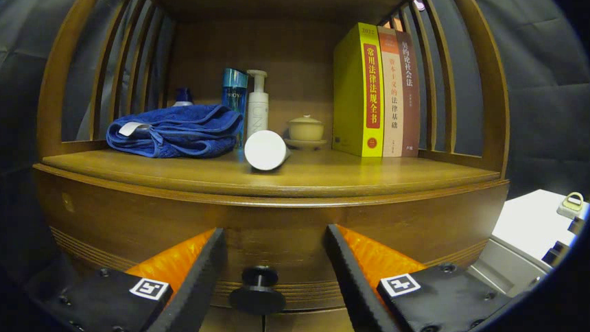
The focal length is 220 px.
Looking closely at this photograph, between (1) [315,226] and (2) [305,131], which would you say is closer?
(1) [315,226]

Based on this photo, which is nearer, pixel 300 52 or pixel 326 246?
pixel 326 246

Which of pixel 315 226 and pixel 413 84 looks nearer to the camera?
pixel 315 226

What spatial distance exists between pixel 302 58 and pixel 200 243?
0.523 meters

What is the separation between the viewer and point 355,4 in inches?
14.75

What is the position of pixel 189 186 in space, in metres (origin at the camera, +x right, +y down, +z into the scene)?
(-0.080, 0.020, 0.158)

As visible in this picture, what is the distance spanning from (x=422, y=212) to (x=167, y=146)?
0.950 feet

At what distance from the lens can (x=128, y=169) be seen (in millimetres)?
168

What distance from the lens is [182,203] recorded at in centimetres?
14.7

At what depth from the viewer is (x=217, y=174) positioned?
0.623ft

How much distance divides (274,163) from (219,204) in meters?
0.075

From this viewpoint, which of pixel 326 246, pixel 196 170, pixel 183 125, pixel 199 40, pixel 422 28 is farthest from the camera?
pixel 199 40

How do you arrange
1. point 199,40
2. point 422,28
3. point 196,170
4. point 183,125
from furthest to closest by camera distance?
1. point 199,40
2. point 422,28
3. point 183,125
4. point 196,170

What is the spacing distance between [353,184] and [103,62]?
1.320ft

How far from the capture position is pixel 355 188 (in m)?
0.171

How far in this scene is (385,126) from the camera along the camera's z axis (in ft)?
1.201

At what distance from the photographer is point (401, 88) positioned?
1.163 feet

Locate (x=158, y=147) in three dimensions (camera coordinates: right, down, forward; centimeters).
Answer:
(-16.6, -2.2, 23.9)

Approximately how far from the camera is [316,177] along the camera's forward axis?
20.1cm

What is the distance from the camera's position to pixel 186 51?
45.9cm

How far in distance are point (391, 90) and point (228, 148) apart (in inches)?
12.03

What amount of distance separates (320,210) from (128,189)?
0.499ft

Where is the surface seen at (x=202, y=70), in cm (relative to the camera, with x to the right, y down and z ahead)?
(-22.7, -26.7, 47.6)
